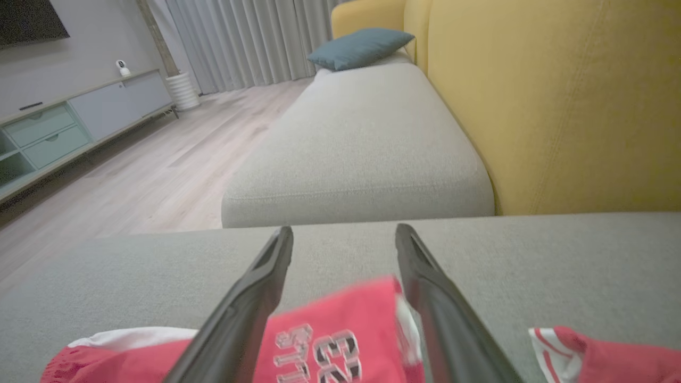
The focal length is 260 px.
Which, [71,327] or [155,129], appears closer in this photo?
[71,327]

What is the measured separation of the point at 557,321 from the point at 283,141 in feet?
2.003

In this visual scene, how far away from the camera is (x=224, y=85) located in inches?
138.71

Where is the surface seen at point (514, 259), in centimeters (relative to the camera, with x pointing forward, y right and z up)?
(25.7, 17.2, -4.6)

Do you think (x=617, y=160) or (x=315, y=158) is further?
(x=315, y=158)

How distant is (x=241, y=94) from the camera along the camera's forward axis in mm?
3157

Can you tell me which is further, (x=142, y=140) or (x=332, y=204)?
(x=142, y=140)

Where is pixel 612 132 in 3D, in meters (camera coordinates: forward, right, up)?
(0.312, 0.340, 0.101)

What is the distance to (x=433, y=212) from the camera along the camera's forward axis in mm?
469

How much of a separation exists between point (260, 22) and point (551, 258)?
12.400ft

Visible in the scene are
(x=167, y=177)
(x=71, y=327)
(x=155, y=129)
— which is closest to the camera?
(x=71, y=327)

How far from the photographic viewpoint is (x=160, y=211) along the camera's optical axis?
1.228 m

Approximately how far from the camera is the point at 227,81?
348.4 centimetres

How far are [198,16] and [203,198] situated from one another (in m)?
3.109

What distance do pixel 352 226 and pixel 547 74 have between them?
0.323 m

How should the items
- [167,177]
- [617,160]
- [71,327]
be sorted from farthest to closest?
[167,177] > [617,160] > [71,327]

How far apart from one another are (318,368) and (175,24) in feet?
14.196

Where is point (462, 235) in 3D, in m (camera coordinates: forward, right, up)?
(0.302, 0.140, -0.027)

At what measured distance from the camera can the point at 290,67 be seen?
3.312m

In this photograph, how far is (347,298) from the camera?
19.8cm

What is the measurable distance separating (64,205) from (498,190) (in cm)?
215.9

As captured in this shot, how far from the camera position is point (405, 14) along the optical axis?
201.6cm

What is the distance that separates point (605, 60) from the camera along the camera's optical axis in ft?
0.905
